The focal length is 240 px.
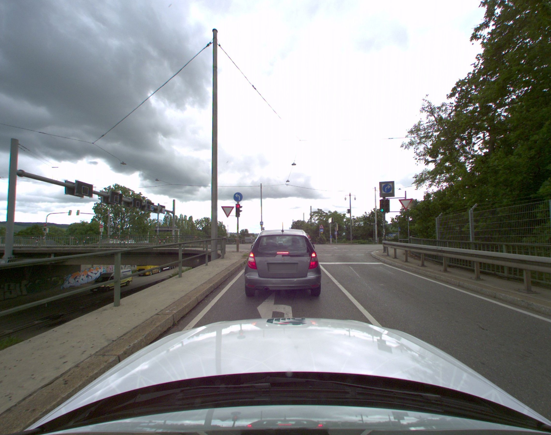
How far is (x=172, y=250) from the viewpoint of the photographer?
17.1 meters

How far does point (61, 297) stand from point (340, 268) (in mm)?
38804

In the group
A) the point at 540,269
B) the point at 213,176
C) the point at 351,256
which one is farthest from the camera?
the point at 351,256

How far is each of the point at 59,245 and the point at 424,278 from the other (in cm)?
2274

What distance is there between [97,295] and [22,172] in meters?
20.4

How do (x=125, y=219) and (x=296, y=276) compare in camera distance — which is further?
(x=125, y=219)

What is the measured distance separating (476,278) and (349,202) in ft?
77.0

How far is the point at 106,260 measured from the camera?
61.0 feet

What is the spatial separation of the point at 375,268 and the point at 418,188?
45.8ft

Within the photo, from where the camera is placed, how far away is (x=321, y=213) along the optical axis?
73.3 meters

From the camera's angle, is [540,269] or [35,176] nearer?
[540,269]

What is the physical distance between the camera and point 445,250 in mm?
7516

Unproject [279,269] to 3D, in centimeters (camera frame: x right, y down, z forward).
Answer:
(10, 115, 528)

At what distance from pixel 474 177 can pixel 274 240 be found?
969 centimetres

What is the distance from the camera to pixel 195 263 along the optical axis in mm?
18392

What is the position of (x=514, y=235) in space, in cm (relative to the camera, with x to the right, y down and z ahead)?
(1296, 100, 1232)

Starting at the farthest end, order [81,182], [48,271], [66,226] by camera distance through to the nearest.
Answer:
[66,226], [48,271], [81,182]

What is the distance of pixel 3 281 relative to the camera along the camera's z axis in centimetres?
2919

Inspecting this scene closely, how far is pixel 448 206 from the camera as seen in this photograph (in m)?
15.7

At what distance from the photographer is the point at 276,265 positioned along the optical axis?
5126 millimetres

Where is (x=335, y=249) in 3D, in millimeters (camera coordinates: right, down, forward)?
(5085, 2685, 19555)

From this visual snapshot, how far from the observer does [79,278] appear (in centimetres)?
4001
